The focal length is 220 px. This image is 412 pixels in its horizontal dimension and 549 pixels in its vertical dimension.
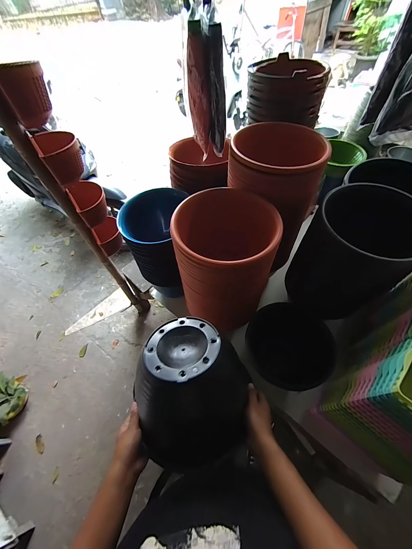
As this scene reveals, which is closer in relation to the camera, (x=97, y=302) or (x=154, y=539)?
(x=154, y=539)

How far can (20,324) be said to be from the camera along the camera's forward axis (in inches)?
59.62

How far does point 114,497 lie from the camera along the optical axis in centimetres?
38.1

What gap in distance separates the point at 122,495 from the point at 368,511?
3.913 ft

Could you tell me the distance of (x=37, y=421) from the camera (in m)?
1.201

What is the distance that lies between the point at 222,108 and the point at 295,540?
90.7 cm

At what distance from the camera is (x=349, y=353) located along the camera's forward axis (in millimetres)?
801

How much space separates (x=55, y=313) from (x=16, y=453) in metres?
0.823

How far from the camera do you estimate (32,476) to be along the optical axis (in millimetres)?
1074

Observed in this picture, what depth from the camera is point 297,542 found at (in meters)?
0.321

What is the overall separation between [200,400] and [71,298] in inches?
64.70

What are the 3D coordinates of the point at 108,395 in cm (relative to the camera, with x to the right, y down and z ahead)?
(-57.9, 71.7, 127.7)

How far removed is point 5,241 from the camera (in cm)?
210.1

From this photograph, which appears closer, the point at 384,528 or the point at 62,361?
the point at 384,528

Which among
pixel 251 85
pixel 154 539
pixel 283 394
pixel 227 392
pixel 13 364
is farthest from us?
pixel 13 364

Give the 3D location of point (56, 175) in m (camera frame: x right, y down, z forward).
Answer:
(-0.471, -0.311, 0.681)

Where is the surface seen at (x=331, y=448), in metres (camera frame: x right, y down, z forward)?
(0.449, 0.622, 0.770)

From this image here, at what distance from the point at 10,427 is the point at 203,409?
1.418 metres

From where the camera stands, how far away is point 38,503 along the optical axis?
101.1cm

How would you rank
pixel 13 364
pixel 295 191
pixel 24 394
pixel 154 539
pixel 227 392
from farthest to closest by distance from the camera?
pixel 13 364
pixel 24 394
pixel 295 191
pixel 227 392
pixel 154 539

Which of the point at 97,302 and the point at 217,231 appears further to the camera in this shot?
the point at 97,302

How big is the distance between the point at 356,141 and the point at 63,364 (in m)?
2.303

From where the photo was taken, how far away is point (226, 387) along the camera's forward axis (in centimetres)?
45.7
